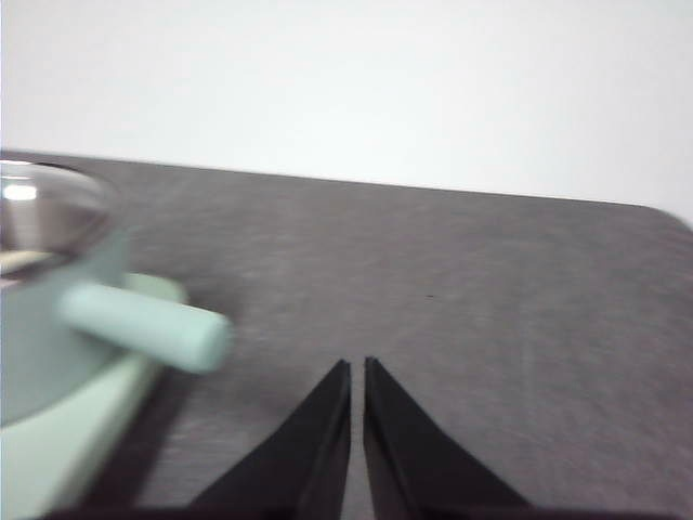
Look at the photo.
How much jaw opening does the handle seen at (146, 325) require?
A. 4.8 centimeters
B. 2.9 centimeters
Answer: B
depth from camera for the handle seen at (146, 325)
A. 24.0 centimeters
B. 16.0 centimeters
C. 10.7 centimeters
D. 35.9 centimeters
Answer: A
